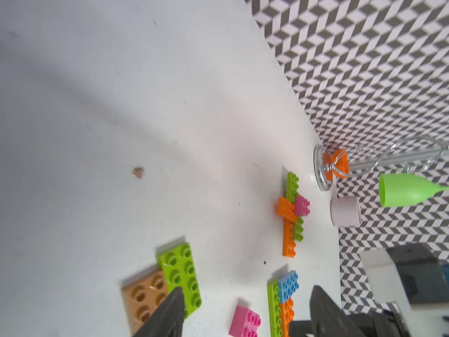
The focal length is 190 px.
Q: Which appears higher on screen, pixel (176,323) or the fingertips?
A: the fingertips
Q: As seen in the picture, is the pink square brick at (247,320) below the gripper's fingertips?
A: yes
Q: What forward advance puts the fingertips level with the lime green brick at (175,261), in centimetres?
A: 6.6
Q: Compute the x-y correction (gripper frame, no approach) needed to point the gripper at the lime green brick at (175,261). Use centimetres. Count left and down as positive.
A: (+5.7, +5.7)
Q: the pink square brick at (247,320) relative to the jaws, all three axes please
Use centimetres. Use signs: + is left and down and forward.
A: (-1.5, +17.2, +7.9)
